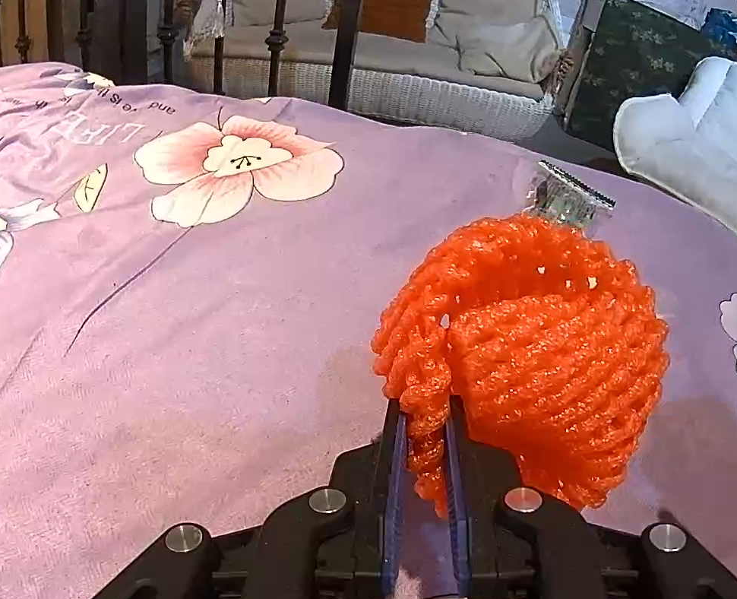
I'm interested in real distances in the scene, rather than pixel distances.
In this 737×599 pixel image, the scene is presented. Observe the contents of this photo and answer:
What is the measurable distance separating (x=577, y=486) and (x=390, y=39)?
155.9cm

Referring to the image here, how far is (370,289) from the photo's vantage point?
0.838 feet

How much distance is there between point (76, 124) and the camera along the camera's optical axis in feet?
1.22

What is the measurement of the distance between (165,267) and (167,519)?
144 mm

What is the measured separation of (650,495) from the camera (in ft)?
0.59

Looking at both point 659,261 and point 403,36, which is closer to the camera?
point 659,261

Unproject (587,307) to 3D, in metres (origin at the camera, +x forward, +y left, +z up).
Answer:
(0.116, -0.059, -0.002)

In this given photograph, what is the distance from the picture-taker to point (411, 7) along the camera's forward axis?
1427 millimetres

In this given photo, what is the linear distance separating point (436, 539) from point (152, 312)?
0.17 m

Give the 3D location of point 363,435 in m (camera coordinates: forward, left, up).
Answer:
(0.190, 0.003, -0.057)

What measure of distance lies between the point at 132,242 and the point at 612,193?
369 mm

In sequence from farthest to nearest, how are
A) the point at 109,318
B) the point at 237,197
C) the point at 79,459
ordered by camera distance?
1. the point at 237,197
2. the point at 109,318
3. the point at 79,459

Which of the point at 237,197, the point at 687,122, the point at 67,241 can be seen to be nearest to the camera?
the point at 67,241

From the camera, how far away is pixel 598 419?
4.22 inches

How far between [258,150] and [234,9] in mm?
1398

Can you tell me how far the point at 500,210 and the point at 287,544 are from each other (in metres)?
0.30

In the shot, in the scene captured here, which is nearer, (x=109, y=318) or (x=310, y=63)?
(x=109, y=318)

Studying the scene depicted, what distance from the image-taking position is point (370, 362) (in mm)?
219

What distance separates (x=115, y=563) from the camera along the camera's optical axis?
0.13 metres

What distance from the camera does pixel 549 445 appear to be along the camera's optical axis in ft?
0.37

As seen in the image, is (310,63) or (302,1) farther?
(302,1)

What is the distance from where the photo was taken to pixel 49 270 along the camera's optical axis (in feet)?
0.76

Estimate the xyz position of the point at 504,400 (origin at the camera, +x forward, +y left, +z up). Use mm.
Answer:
(109, -33, -25)
